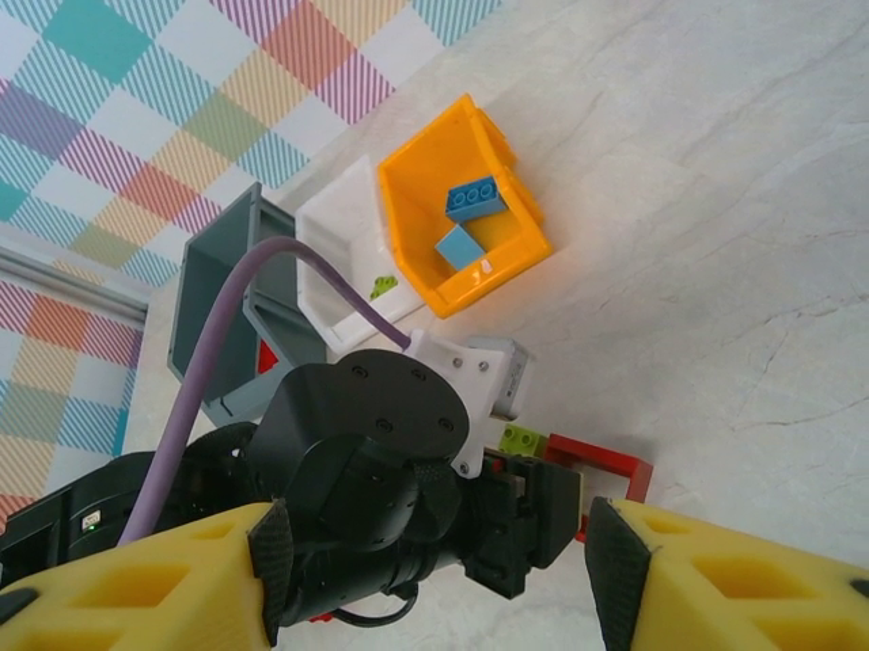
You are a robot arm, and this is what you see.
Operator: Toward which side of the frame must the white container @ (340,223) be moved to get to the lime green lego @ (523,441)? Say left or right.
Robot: right
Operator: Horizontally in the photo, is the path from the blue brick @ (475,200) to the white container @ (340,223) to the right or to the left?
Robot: left
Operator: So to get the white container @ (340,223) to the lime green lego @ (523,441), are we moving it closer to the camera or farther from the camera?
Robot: closer
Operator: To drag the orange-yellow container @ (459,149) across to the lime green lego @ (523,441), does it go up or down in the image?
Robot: down
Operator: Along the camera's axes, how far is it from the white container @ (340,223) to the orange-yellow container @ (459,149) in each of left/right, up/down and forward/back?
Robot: right: 5.4in; up: 2.2in; back: 3.9in
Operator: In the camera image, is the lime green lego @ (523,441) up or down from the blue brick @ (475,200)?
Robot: down
